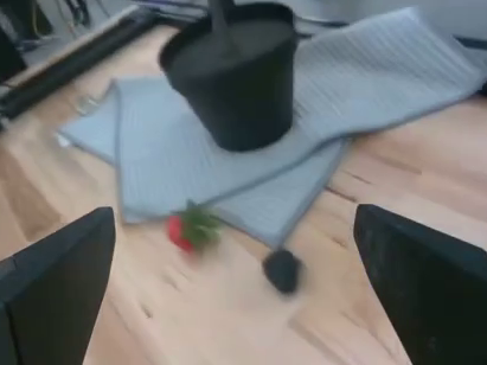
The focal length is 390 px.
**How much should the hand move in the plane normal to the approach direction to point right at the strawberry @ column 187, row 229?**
19 millimeters to the left, 94 millimeters down.

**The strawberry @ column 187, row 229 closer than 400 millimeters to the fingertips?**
Yep.

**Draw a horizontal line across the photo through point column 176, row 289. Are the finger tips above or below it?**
Above.

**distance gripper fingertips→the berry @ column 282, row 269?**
Roughly 147 millimeters.

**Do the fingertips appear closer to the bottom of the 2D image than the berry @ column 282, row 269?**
Nope.

